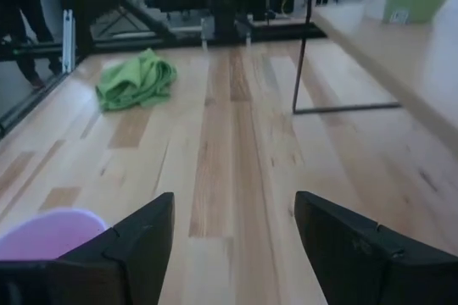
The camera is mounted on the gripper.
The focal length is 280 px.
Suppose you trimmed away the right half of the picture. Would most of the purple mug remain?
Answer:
yes
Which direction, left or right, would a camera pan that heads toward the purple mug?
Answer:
left
